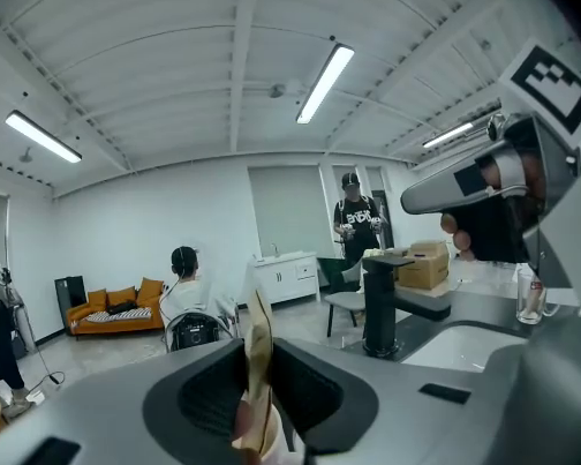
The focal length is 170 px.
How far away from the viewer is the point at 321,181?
11.509 ft

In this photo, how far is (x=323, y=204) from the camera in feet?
11.36

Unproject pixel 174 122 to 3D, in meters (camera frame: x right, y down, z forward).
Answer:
(-1.436, -1.503, 1.807)

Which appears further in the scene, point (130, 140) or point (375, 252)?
point (130, 140)

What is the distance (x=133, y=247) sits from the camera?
2.06 metres

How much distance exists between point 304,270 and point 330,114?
240.8 cm

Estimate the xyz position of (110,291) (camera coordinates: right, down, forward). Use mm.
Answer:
(-2921, 891, 1810)

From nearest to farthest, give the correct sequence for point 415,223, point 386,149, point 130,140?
1. point 130,140
2. point 386,149
3. point 415,223

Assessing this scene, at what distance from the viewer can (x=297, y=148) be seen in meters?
3.06

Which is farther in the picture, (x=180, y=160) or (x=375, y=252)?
(x=180, y=160)

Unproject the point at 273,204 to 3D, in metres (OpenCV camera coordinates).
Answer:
(-0.290, -0.496, 3.087)

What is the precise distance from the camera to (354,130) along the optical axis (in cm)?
300.0

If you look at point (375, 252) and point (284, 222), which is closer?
point (375, 252)

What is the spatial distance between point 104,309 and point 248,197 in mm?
3002

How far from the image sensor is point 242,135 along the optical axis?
2.57 metres

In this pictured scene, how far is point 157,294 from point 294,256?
2109mm

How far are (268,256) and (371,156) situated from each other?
132.03 inches

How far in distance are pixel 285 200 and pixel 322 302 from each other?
1865 millimetres

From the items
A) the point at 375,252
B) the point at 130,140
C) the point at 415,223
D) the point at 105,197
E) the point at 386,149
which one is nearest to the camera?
the point at 375,252

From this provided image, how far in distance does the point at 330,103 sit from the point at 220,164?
6.350 ft

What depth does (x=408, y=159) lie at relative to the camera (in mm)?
4074

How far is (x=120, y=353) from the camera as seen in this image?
41.78 inches

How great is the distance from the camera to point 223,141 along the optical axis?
100.97 inches
